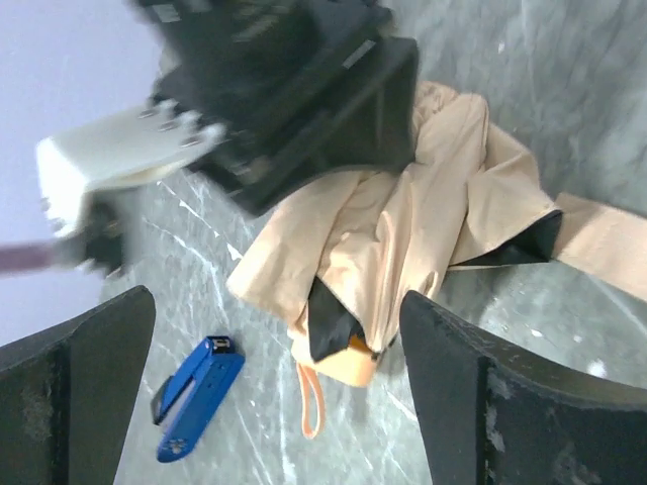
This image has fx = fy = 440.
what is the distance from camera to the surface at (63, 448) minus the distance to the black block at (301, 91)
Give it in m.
-0.073 m.
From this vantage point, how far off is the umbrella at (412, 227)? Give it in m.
0.228 m.
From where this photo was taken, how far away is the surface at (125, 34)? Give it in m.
0.519 m.
